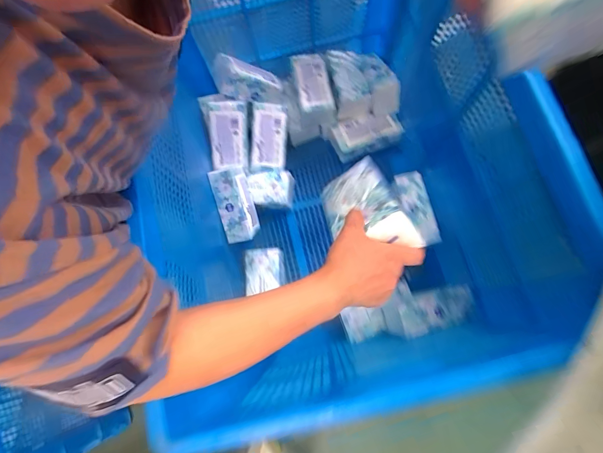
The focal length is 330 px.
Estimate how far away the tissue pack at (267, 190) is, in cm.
86.8
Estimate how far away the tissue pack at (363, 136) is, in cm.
88.0
